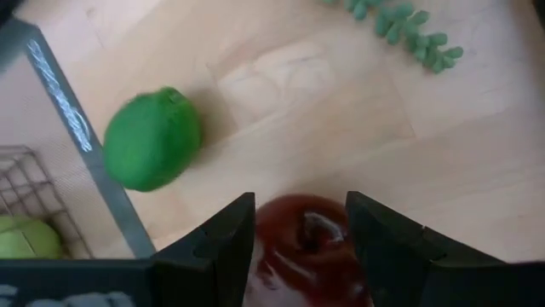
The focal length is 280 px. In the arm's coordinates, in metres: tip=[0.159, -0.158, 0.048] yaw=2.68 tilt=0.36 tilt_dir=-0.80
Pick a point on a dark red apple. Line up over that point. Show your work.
Dark red apple: at (308, 248)
Going straight down, the gripper lands at: (323, 164)
Error right in the image ≈ 0.004 m
Error up in the image ≈ -0.021 m
Image right, in the arm's axes = (cos(yaw), sin(yaw)) = (cos(2.68), sin(2.68)) = (-0.895, 0.445)
Image up, in the arm's axes = (-sin(yaw), cos(yaw)) = (-0.445, -0.895)
Move = error right * image right + error up * image up = 0.004 * (-0.895, 0.445) + (-0.021) * (-0.445, -0.895) = (0.006, 0.021) m
Goal = tip + move = (0.159, -0.158) + (0.006, 0.021) = (0.165, -0.137) m
Length of the move = sqrt(0.006^2 + 0.021^2) = 0.022 m
Lined up to begin with (within 0.02 m)? 0.022 >= 0.02, so no
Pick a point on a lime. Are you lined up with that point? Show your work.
Lime: at (152, 138)
Going straight down, the gripper lands at: (323, 164)
Error right in the image ≈ -0.083 m
Error up in the image ≈ 0.018 m
Image right, in the arm's axes = (cos(yaw), sin(yaw)) = (cos(2.68), sin(2.68)) = (-0.895, 0.445)
Image up, in the arm's axes = (-sin(yaw), cos(yaw)) = (-0.445, -0.895)
Move = error right * image right + error up * image up = -0.083 * (-0.895, 0.445) + 0.018 * (-0.445, -0.895) = (0.066, -0.053) m
Goal = tip + move = (0.159, -0.158) + (0.066, -0.053) = (0.225, -0.211) m
Length of the move = sqrt(0.066^2 + (-0.053)^2) = 0.085 m
Lined up (within 0.02 m)? 0.085 >= 0.02, so no
